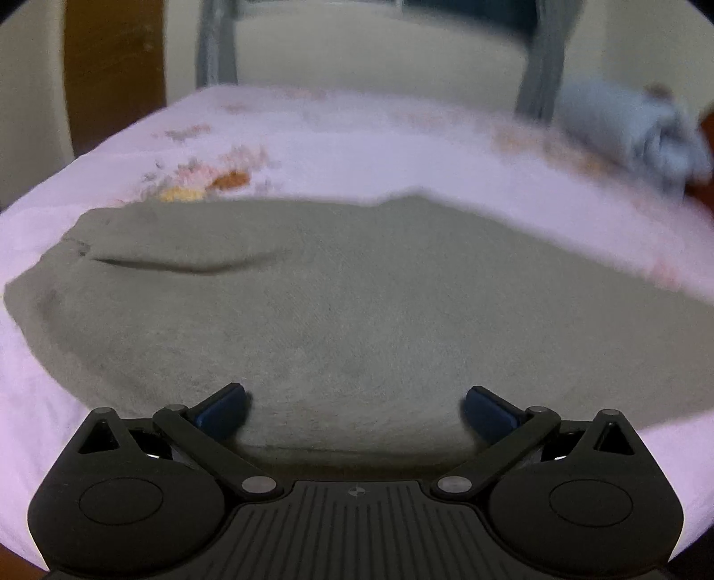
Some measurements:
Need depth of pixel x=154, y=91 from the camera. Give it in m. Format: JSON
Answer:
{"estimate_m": 1.290}
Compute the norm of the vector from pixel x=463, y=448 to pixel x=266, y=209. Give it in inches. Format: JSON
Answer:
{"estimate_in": 9.6}
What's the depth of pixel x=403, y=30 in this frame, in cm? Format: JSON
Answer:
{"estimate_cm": 121.0}
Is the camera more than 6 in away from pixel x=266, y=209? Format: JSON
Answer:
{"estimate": true}
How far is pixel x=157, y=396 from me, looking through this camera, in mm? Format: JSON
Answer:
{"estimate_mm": 150}
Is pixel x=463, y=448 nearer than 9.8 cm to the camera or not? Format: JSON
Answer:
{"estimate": false}
